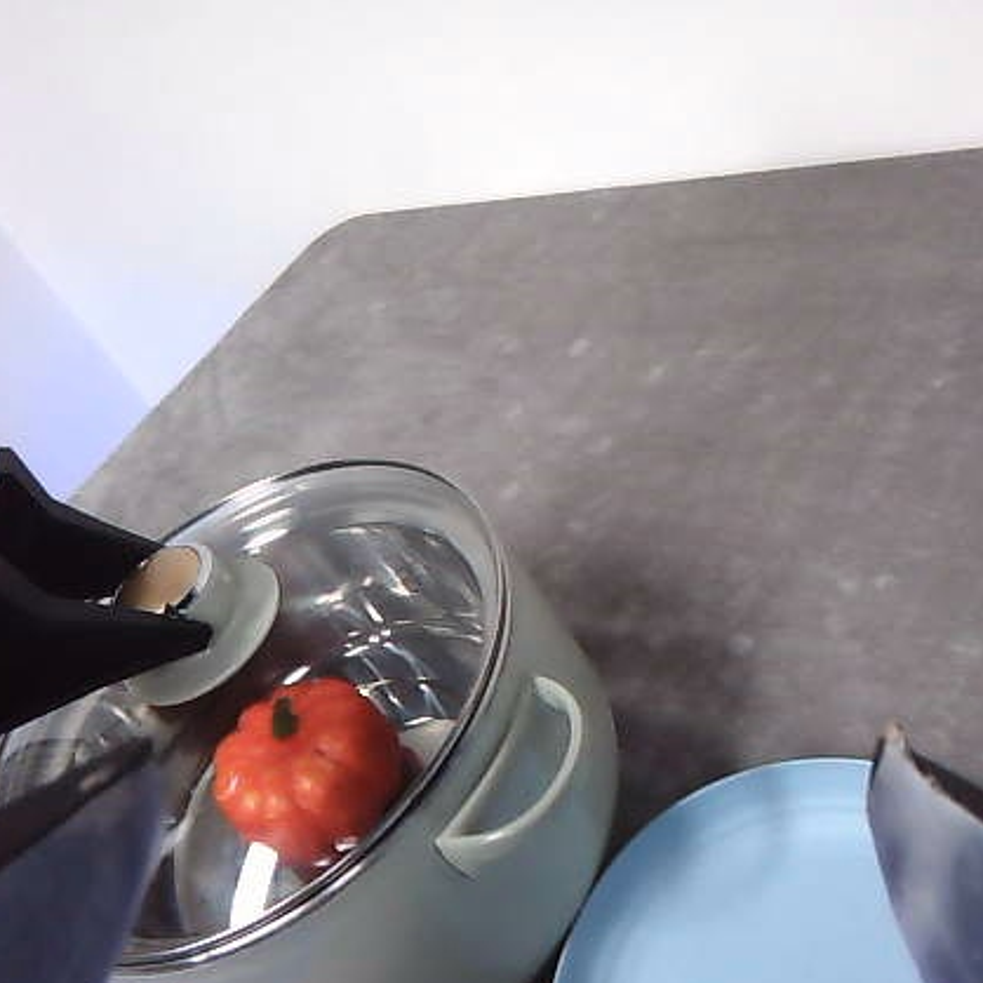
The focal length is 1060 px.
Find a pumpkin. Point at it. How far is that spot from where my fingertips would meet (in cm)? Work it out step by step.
Where the fingertips would meet: at (516, 766), depth ≈ 13.4 cm
Pumpkin: at (306, 767), depth ≈ 43.0 cm
Ahead = object depth − fingertip depth = 43.0 − 13.4 = 29.6 cm
Right of the fingertips ≈ -8.5 cm
Down from the fingertips ≈ 5.8 cm
Straight-line distance = √(ahead² + right² + down²) = √(29.6² + (-8.5)² + 5.8²) = 31.3 cm
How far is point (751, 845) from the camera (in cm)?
43.2
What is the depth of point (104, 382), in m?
1.493
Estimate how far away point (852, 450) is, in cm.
56.2
